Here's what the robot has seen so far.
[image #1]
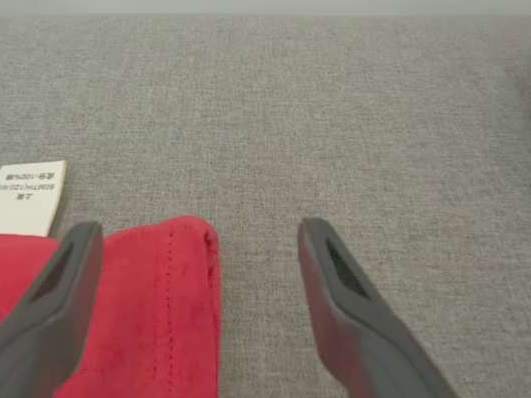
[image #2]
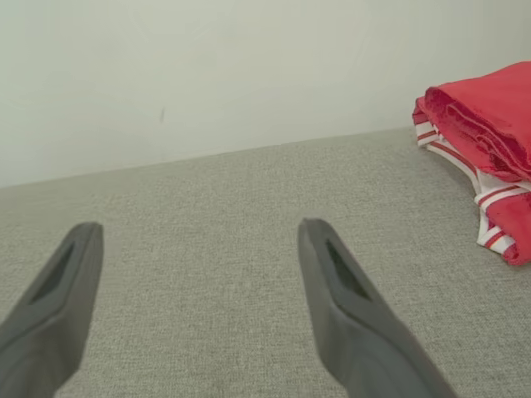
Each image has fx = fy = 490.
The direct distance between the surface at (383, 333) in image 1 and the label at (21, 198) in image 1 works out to 5.7 inches.
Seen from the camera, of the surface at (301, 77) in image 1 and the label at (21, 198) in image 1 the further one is the surface at (301, 77) in image 1.
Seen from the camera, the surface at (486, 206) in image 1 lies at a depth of 7.4 inches.
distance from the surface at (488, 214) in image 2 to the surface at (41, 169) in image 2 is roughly 21.9 inches
